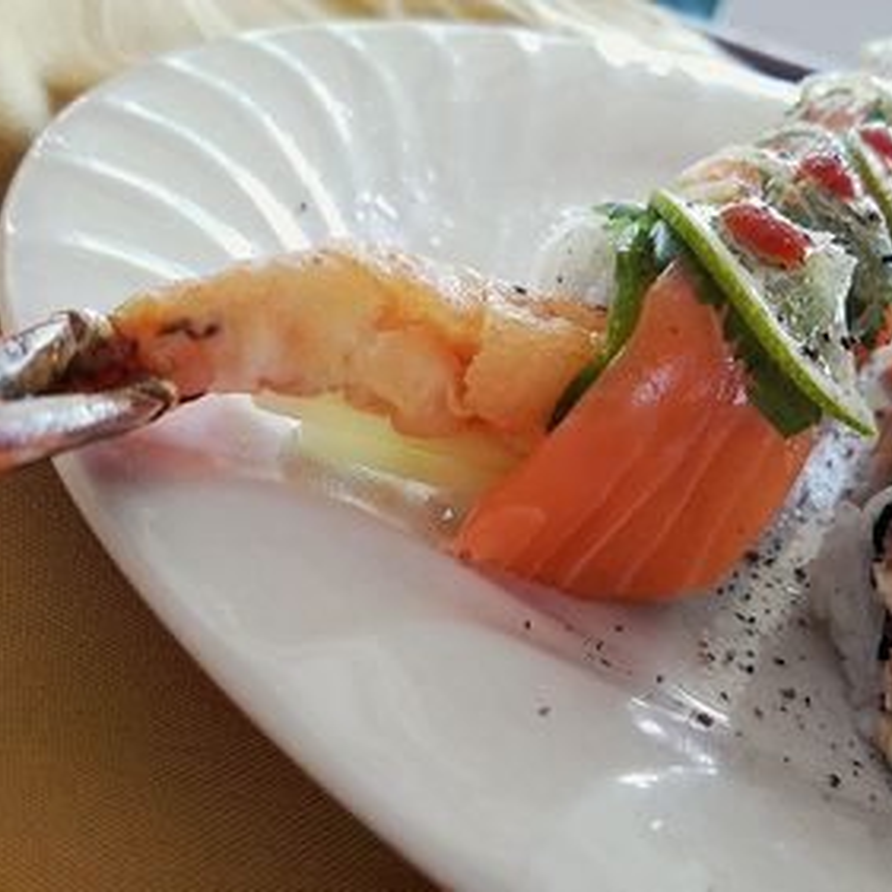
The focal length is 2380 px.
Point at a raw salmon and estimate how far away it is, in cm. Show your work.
Location: (645, 468)
Endpoints: (534, 579), (744, 369)
Size in the image = √((744 - 534)² + (579 - 369)²) = 297 px
Physical size ≈ 3.3 cm
Depth = focal length × physical size / size in the image = 2380 × 3.3 / 297 = 26.4 cm
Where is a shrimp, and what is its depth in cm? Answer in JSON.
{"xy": [249, 347], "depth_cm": 25.6}
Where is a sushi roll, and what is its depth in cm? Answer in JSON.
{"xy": [738, 338], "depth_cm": 26.9}
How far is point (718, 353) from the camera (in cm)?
26.8
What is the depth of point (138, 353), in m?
0.250
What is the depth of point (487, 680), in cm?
24.3
